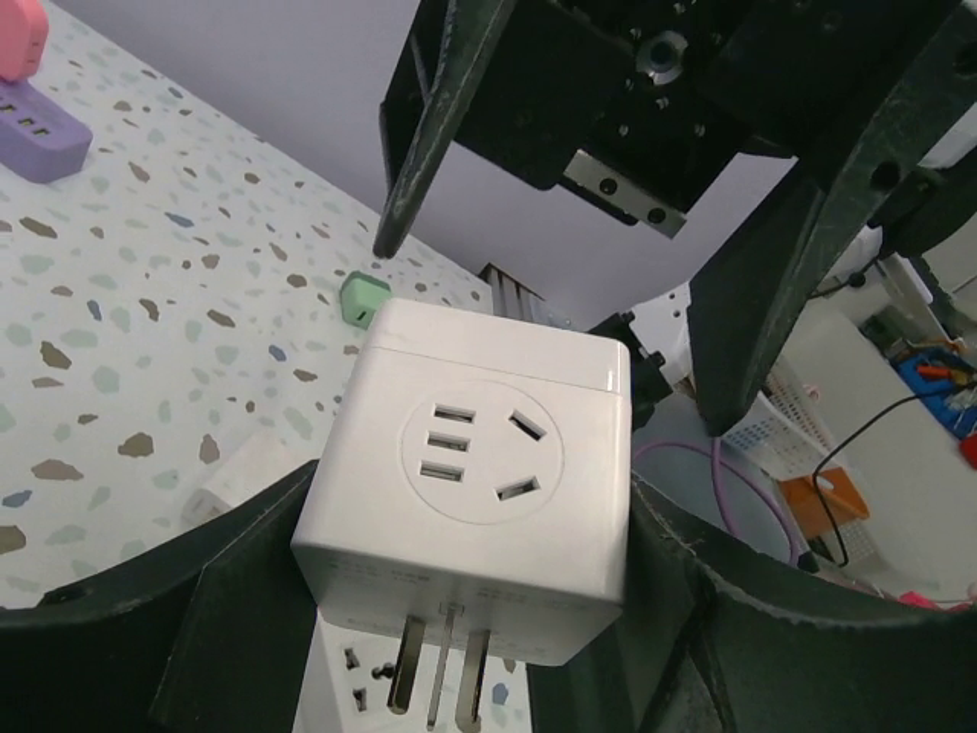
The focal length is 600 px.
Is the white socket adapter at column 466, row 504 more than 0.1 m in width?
No
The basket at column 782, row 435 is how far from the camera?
Roughly 0.887 m
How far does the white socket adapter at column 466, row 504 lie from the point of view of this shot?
Roughly 0.105 m
